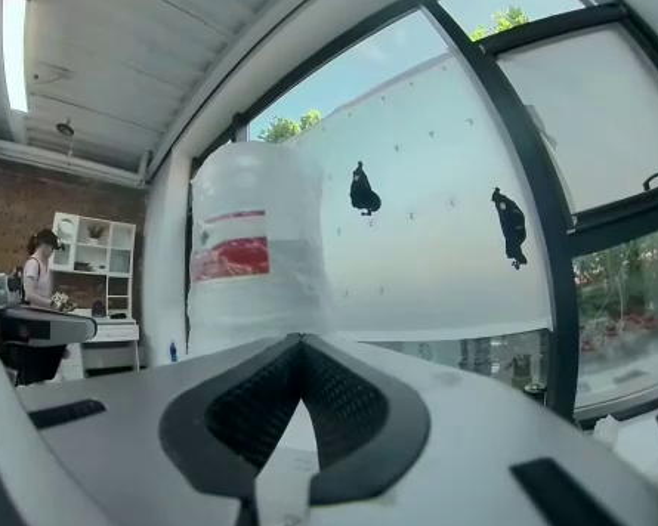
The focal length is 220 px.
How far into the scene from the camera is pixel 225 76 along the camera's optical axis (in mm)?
1357

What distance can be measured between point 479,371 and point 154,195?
11.904 feet

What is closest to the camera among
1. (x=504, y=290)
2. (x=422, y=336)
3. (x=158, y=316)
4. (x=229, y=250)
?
(x=229, y=250)

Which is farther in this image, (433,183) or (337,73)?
(337,73)

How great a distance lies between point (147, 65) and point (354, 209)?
2.399m

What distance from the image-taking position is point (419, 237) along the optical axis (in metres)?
0.912

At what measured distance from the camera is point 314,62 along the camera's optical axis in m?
1.231

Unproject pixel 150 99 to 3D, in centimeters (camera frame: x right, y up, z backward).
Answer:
(-195.3, 177.2, -162.0)

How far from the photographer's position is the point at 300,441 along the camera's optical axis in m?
0.270

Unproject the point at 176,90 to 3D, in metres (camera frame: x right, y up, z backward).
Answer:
(-1.582, 1.796, -1.626)

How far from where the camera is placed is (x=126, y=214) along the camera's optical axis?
2.506 m

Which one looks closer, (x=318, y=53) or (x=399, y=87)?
(x=399, y=87)

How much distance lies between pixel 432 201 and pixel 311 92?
44.90 inches

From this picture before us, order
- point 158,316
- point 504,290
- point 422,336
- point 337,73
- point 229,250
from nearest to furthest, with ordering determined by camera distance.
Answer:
point 229,250 < point 504,290 < point 422,336 < point 337,73 < point 158,316

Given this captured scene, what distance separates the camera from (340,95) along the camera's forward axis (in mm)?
1137

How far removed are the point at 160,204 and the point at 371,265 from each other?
2558mm

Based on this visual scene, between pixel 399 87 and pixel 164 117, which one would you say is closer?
pixel 399 87

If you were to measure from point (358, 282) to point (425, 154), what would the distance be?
2.156ft

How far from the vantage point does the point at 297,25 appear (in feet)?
3.162

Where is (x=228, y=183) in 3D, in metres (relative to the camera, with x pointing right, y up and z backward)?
(-0.168, 0.132, -0.338)

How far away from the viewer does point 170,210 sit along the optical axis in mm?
2085

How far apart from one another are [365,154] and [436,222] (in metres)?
0.490

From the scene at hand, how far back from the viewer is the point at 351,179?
1.102m
